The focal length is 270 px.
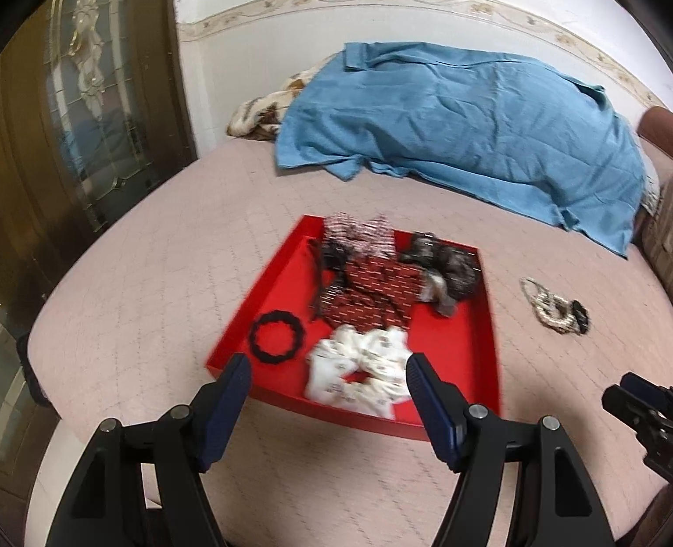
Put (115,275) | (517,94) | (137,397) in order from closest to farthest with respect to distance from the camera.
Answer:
(137,397), (115,275), (517,94)

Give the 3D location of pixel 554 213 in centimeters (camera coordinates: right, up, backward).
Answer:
(50.5, 14.6, -46.2)

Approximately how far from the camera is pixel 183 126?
876mm

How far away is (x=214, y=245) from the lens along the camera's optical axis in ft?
1.188

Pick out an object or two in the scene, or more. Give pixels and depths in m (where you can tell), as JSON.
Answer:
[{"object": "dark scrunchie", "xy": [446, 260], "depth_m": 0.269}, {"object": "black hair tie", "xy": [275, 338]}, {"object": "blue cloth", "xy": [464, 123], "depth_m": 0.460}, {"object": "red tray", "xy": [485, 356], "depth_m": 0.217}, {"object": "red patterned scrunchie", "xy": [376, 291], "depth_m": 0.235}, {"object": "white scrunchie", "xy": [358, 369], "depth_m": 0.196}]

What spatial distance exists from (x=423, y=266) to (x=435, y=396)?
0.704ft

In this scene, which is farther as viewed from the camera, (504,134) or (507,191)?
(507,191)

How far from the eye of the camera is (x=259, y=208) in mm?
440

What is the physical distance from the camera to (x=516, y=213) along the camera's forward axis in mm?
464

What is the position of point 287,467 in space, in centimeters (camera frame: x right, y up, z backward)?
(-3.6, -14.5, -16.2)

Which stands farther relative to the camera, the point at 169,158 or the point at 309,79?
the point at 169,158

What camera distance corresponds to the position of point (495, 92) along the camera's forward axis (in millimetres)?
435

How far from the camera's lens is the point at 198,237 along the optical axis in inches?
15.04

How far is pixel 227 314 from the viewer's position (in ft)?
0.882

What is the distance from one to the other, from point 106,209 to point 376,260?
945mm

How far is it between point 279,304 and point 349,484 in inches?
7.36

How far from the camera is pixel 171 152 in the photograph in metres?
0.885

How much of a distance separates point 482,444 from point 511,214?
53.7 cm
